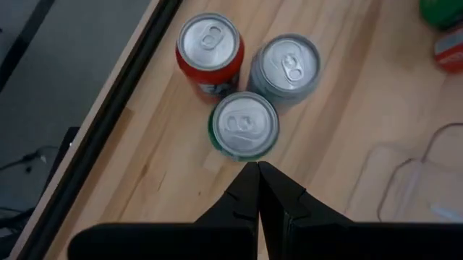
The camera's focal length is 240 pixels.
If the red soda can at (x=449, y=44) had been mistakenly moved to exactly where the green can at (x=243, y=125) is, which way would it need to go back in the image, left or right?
Right
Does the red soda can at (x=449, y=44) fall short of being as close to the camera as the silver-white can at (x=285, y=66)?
Yes
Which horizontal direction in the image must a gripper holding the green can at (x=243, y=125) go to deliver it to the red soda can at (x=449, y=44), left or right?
Right
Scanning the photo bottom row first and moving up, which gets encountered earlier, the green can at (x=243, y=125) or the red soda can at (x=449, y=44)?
The green can
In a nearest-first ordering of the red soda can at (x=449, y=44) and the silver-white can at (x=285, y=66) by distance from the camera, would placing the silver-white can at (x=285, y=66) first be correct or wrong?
Correct
